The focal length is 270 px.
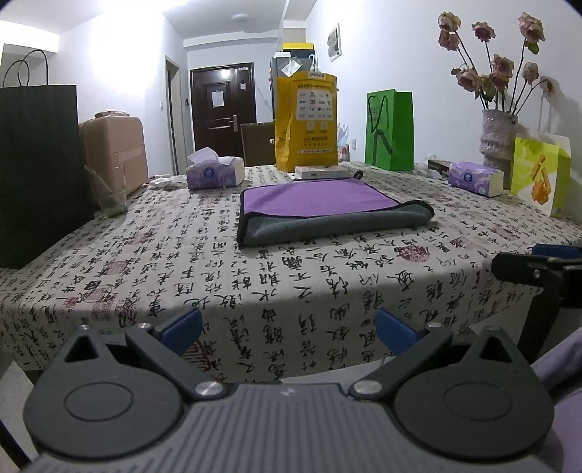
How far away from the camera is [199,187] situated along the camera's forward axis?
2.178ft

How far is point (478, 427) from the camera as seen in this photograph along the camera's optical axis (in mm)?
37

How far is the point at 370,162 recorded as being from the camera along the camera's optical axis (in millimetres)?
918

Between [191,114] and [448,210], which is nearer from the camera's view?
[448,210]

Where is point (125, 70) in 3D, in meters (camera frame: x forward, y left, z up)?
(2.198, 1.860, 1.940)

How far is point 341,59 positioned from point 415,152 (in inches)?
56.57

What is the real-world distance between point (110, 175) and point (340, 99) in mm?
2357

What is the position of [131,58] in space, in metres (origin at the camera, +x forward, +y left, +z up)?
(2.156, 1.796, 2.081)

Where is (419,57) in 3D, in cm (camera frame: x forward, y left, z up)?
(102.5, -65.6, 93.3)

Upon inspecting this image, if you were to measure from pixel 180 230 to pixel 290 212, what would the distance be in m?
0.18

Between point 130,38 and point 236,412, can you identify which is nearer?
point 236,412

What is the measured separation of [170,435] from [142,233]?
43.3 cm

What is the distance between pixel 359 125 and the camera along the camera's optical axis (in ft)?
6.51

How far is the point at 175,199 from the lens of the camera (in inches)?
23.43

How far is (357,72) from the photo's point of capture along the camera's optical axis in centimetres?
181.9

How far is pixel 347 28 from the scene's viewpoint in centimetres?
174.8

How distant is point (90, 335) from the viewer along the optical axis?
0.235 ft

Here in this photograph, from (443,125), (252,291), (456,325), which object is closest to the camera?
(252,291)

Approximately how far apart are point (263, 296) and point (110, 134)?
0.58 metres

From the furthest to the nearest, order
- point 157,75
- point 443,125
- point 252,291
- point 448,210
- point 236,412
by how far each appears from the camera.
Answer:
point 157,75
point 443,125
point 448,210
point 252,291
point 236,412

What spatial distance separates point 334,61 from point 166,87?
2326mm

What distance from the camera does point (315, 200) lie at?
1.660 ft

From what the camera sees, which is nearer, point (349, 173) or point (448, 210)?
point (448, 210)
